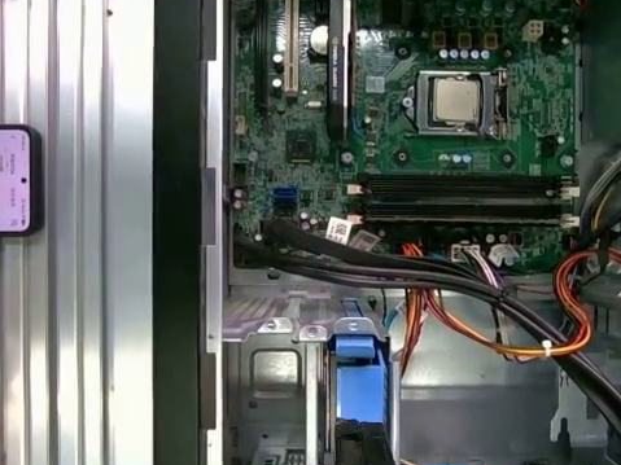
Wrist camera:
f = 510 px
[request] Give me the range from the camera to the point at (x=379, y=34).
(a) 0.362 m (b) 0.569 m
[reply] (a)
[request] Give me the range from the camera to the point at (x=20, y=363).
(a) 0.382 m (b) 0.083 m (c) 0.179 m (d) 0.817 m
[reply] (a)
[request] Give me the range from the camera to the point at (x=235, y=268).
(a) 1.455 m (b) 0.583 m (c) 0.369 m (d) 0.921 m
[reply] (c)
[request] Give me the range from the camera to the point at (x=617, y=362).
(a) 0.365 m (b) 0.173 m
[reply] (a)
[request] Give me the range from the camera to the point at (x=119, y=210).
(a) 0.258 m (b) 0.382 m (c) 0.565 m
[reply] (b)
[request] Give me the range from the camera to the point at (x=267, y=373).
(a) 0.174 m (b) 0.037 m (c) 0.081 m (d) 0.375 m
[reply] (d)
